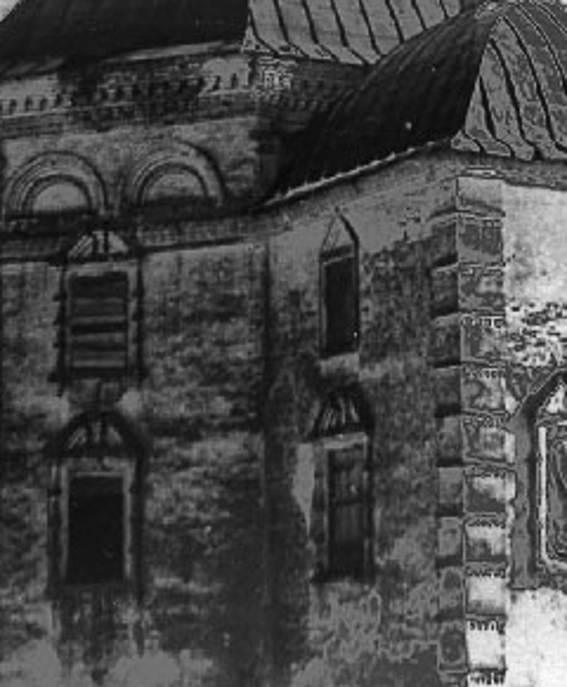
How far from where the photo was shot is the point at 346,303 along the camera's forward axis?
64.2ft

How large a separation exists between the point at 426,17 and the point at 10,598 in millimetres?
4937

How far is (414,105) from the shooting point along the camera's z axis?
63.3 feet

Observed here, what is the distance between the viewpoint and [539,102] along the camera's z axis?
18.9 metres

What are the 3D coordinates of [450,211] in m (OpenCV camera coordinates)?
(0.98, -0.78, 18.49)

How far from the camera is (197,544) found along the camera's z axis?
20083mm

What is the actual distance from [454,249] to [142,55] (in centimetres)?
356

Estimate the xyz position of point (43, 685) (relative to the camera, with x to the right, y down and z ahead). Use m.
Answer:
(-1.56, 2.22, 20.50)

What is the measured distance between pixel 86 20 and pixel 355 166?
8.34 feet

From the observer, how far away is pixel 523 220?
18589 millimetres

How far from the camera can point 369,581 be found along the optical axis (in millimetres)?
19008

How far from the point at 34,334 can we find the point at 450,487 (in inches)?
150

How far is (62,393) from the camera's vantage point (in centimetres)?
2074

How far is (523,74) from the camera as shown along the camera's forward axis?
62.4 feet

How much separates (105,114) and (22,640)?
356 cm

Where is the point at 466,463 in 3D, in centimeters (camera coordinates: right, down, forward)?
(106, 70, 1824)

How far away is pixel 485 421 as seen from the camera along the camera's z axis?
1830cm

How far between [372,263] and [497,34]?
1.62 meters
